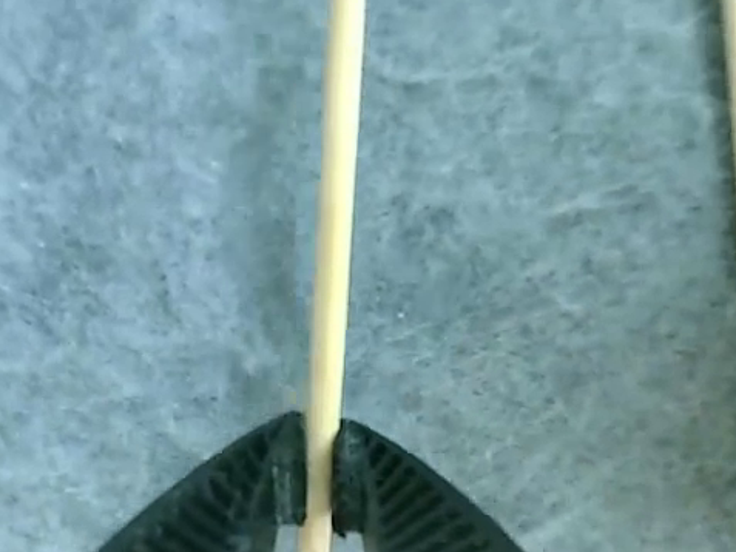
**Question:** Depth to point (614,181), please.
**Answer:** 5.3 in

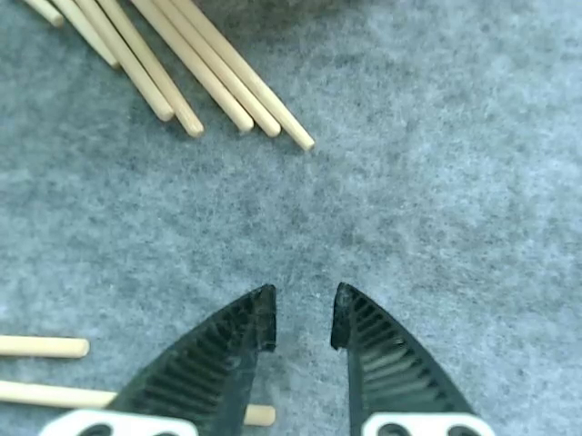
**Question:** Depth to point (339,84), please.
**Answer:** 5.9 in

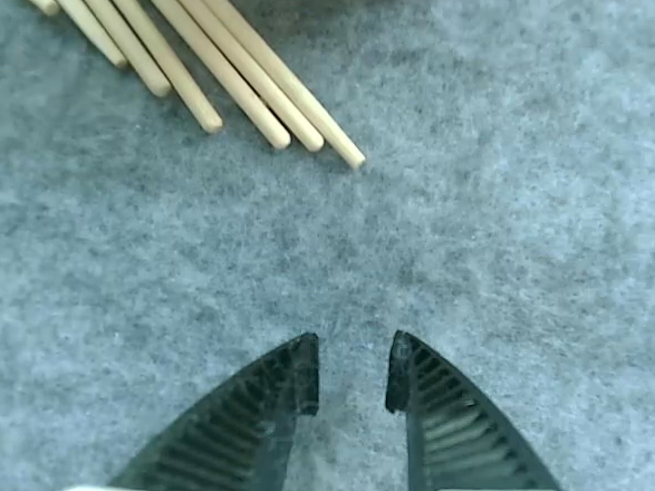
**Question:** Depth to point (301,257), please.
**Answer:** 5.5 in

